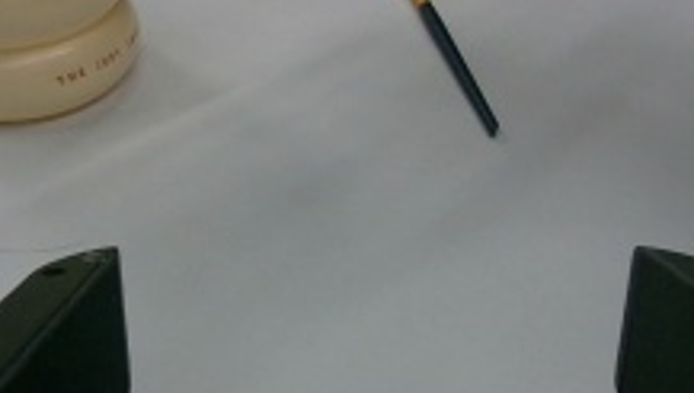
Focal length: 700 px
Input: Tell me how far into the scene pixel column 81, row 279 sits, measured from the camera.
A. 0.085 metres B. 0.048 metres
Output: A
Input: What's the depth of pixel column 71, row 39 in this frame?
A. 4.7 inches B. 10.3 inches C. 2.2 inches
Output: B
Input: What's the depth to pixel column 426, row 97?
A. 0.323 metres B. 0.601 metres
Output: A
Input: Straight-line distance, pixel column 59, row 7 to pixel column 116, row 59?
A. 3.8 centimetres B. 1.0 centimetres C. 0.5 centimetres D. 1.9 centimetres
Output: A
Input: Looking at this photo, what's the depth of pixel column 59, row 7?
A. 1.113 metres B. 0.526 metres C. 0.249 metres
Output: C
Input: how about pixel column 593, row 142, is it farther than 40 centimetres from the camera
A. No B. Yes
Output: A
